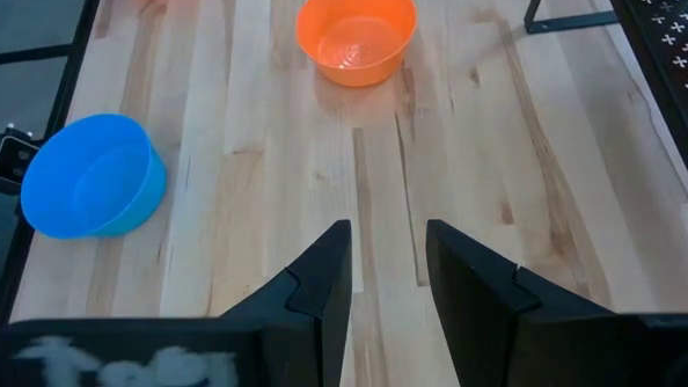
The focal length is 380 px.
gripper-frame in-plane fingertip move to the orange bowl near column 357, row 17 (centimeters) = 2 left, 7 up
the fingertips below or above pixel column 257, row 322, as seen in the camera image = above
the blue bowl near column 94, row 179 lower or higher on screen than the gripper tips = higher
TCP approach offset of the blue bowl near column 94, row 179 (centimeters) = 25
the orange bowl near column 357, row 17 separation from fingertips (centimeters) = 36
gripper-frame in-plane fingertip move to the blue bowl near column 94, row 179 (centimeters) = 28 left, 8 down
